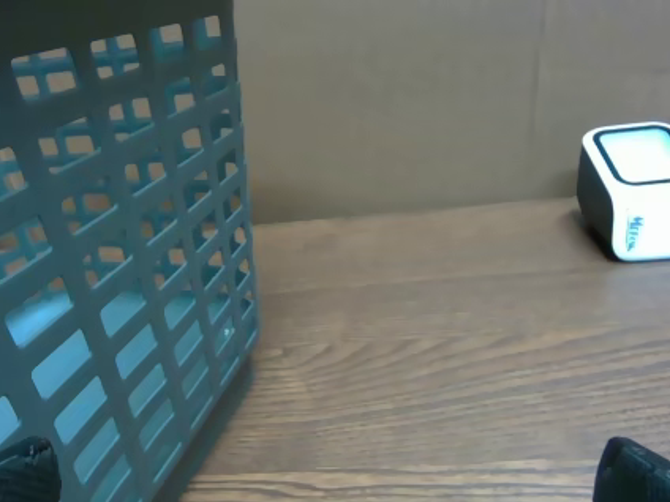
Q1. What's the remaining forward stroke to the grey basket seen at (33, 281)?
1: 0.077 m 2: 0.108 m 3: 0.151 m 4: 0.211 m
A1. 1

Q2. How should I move — left/right, up/down — so the gripper aims at the grey basket seen at (33, 281)?
1: right by 0.091 m and up by 0.001 m 2: left by 0.091 m and up by 0.001 m
A2. 2

